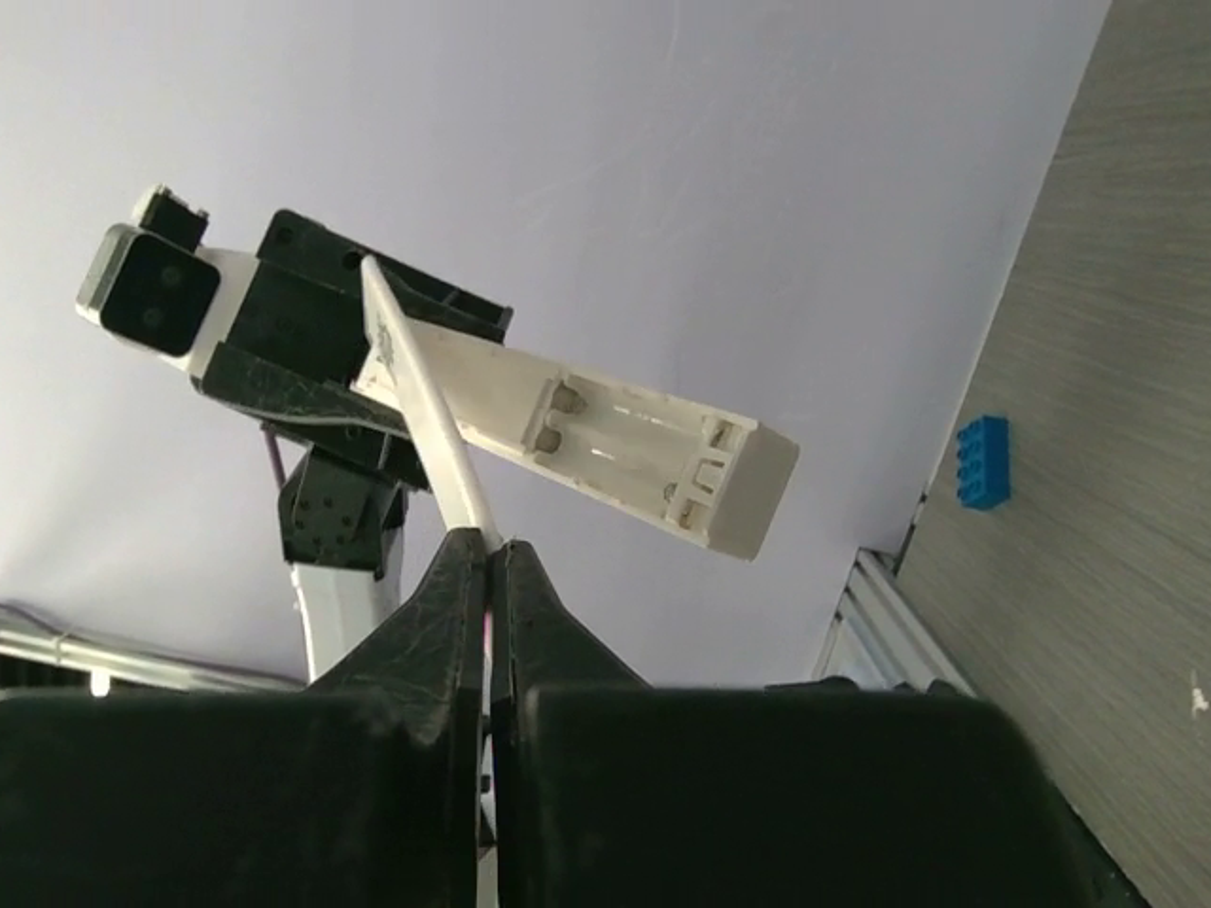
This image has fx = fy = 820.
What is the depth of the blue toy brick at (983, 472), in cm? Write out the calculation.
True size ≈ 6.9 cm
Edge pixels: (982, 417), (985, 509)
Size in pixels = √((985 − 982)² + (509 − 417)²) = 92 px
Depth = focal length × true size / size in pixels = 820 × 6.9 / 92 = 61.5 cm
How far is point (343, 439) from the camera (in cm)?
32.9
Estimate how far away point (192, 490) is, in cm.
85.6
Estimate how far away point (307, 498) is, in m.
0.439
